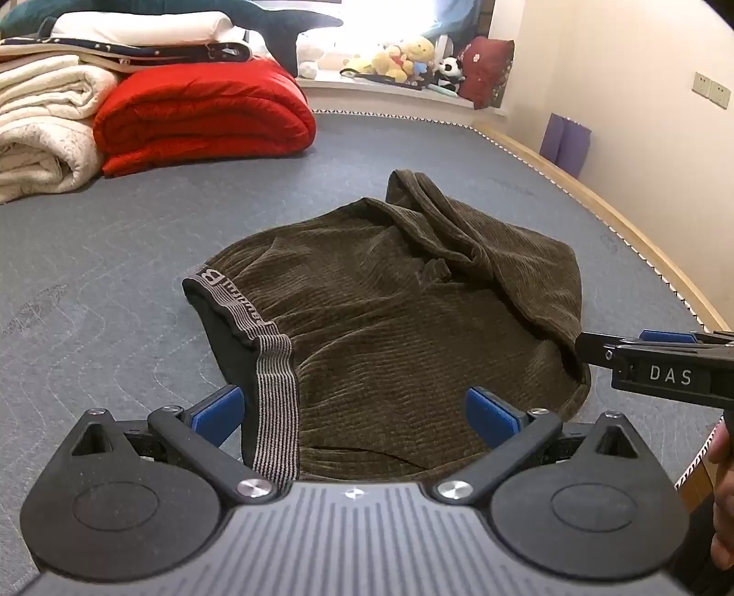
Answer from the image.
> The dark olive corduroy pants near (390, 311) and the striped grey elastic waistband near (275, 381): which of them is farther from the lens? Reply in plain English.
When the dark olive corduroy pants near (390, 311) and the striped grey elastic waistband near (275, 381) are compared by camera distance, the farther is the dark olive corduroy pants.
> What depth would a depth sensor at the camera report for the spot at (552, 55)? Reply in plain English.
The camera is separated from the spot at (552, 55) by 117.1 cm.
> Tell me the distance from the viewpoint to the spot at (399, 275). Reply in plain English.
The spot at (399, 275) appears at a camera distance of 47.9 cm.
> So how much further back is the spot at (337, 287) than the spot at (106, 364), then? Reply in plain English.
From the viewpoint, the spot at (337, 287) is farther than the spot at (106, 364) by approximately 14.1 cm.
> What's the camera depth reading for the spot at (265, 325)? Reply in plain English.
The distance between the lens and the spot at (265, 325) is 38.8 cm.
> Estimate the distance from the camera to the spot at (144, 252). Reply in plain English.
In this image, the depth of the spot at (144, 252) is roughly 47.0 cm.
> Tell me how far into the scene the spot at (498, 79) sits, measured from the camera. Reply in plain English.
The camera depth at the spot at (498, 79) is 123.8 cm.
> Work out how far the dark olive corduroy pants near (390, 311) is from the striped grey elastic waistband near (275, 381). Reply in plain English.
The estimated distance from the striped grey elastic waistband near (275, 381) to the dark olive corduroy pants near (390, 311) is 16.9 cm.
